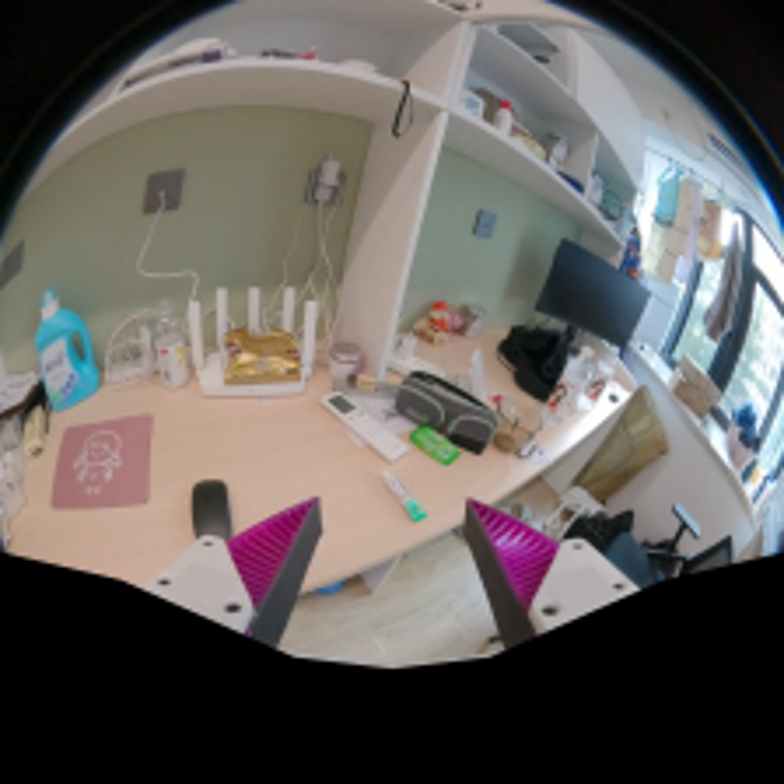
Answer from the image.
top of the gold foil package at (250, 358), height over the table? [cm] ~11.3 cm
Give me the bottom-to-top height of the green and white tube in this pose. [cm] ~1.8 cm
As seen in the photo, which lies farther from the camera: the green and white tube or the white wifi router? the white wifi router
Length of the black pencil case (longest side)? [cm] ~19.0 cm
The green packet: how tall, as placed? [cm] ~2.4 cm
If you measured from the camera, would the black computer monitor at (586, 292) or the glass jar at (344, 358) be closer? the glass jar
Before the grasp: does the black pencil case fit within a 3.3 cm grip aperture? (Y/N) N
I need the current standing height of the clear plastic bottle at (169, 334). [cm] ~17.4 cm
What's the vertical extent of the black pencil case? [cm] ~9.7 cm
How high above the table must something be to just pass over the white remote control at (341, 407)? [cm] ~2.2 cm
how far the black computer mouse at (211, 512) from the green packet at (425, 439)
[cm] ~38.2 cm
